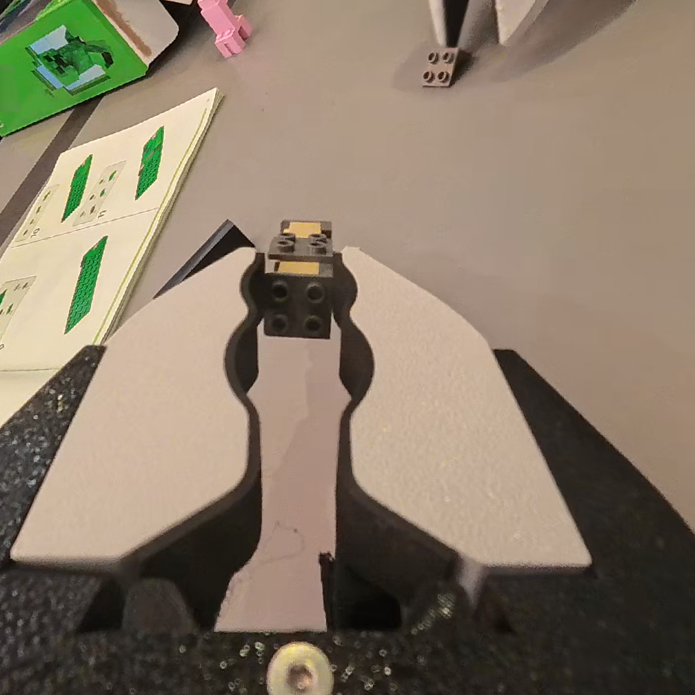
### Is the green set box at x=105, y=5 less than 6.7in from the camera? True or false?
false

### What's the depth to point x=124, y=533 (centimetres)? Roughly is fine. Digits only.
7

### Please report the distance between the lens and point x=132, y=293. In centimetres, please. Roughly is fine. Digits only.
28

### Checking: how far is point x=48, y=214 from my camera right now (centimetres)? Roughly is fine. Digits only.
38

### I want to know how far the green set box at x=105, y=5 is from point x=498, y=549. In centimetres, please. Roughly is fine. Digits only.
46

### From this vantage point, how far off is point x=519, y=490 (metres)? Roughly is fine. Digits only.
0.08

